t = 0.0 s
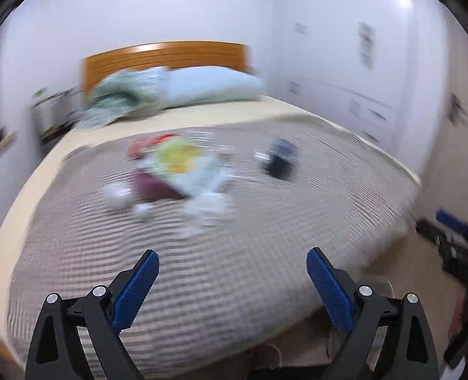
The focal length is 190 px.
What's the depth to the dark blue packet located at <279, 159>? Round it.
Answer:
Around 48 cm
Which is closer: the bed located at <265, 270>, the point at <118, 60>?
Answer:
The bed located at <265, 270>
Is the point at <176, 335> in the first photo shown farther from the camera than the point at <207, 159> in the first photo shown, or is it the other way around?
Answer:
The point at <207, 159> in the first photo shown
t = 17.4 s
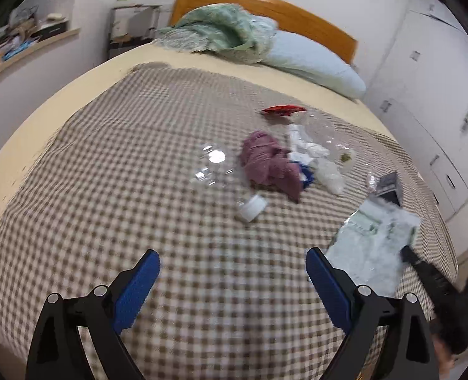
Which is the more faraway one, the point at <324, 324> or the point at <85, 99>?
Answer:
The point at <85, 99>
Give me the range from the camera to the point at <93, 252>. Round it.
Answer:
Around 15 cm
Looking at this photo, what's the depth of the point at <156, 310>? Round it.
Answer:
Around 14 cm
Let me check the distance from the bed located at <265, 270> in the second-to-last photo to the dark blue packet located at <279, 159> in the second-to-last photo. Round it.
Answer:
Around 30 cm
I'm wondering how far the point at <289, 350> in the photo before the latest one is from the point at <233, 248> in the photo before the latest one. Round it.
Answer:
Around 53 cm
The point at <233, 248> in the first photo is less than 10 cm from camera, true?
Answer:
Nope
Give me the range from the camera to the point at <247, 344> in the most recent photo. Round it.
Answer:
Around 13 cm
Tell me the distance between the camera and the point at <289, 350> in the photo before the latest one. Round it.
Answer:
Around 47 cm
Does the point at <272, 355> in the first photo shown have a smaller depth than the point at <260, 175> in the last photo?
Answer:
Nope
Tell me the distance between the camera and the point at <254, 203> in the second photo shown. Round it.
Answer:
Around 21 cm
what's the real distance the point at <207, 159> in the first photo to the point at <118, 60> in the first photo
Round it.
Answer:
Around 174 cm
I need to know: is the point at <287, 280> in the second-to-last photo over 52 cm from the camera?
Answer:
Nope
